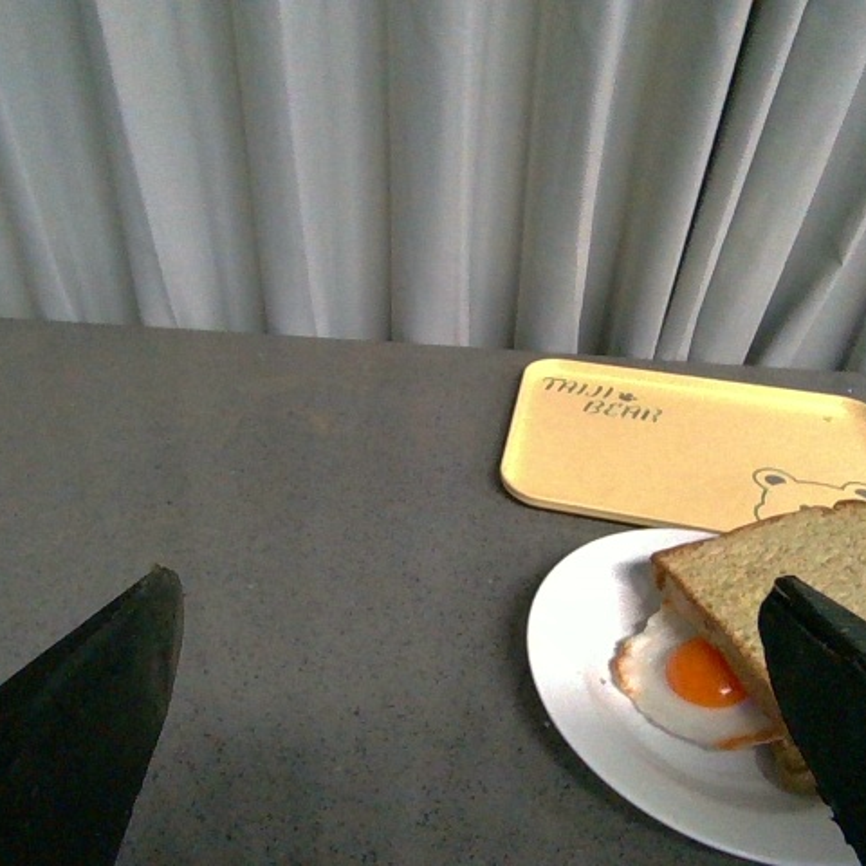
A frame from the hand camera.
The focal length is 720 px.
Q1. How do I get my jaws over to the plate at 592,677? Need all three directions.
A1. 3.6 inches right, then 8.9 inches down, then 7.4 inches forward.

